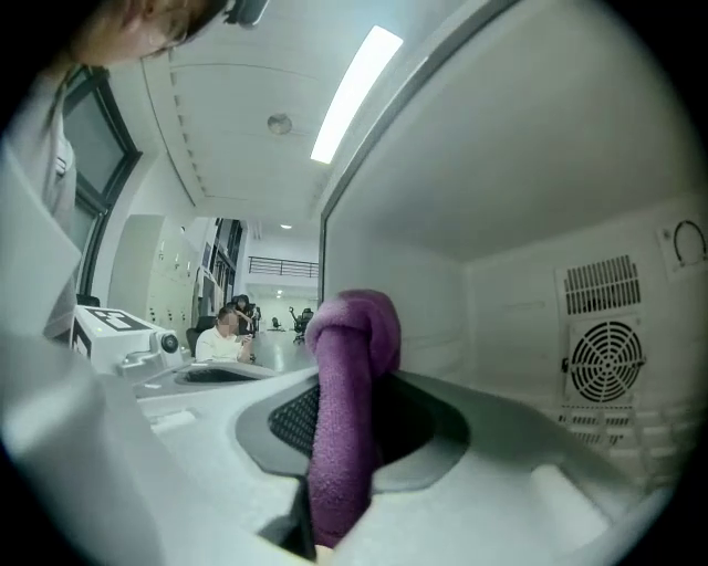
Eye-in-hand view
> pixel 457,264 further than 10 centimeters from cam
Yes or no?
Yes
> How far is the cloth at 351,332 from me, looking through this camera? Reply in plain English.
7.9 centimeters from the camera.
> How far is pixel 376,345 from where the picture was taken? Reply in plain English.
Close to 8.1 centimeters.
